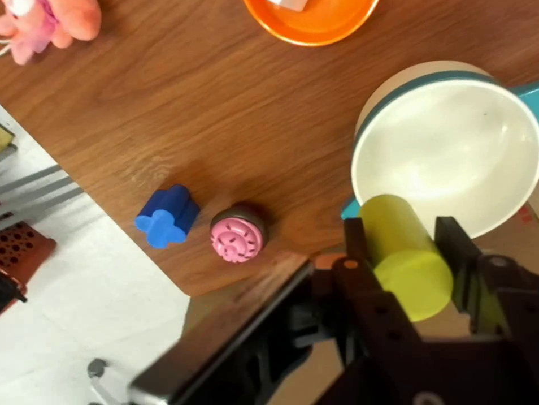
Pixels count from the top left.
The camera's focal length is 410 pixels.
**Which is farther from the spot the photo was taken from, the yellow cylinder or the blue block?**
the blue block

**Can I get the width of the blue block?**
1.7 in

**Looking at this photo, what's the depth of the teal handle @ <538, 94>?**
9.8 in

